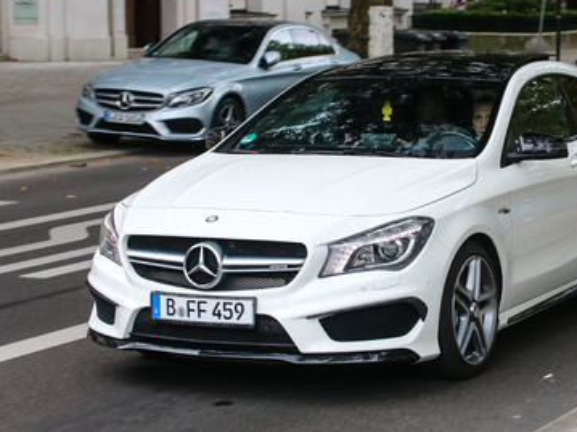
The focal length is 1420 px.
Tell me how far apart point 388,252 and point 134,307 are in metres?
1.19

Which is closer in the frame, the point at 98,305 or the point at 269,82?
the point at 98,305

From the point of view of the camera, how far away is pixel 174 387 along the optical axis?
22.3 feet

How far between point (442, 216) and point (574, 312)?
235cm

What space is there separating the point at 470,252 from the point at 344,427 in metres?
1.10

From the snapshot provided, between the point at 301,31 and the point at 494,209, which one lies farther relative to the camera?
the point at 301,31

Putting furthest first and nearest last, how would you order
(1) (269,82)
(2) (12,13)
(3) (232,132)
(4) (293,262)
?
1. (2) (12,13)
2. (1) (269,82)
3. (3) (232,132)
4. (4) (293,262)

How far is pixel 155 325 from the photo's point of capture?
6460 mm

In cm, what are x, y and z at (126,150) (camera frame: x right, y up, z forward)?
(-200, 82, 1764)

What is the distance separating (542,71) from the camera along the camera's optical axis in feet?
26.2

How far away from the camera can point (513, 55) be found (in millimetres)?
8233

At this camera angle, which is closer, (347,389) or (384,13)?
(347,389)

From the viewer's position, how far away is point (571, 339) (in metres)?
7.79

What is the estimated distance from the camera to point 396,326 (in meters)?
6.29

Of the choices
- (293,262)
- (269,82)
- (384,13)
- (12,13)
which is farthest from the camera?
(12,13)

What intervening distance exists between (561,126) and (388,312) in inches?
88.6

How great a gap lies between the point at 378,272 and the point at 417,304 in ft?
0.79

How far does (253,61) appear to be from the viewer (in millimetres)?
18028

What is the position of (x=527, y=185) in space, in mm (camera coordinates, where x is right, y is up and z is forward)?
(1229, 156, 7219)

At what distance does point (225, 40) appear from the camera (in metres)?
18.5

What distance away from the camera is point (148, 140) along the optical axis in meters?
18.9

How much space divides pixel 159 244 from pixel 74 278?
313cm

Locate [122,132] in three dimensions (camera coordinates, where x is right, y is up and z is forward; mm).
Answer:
(-1988, 1006, 17155)
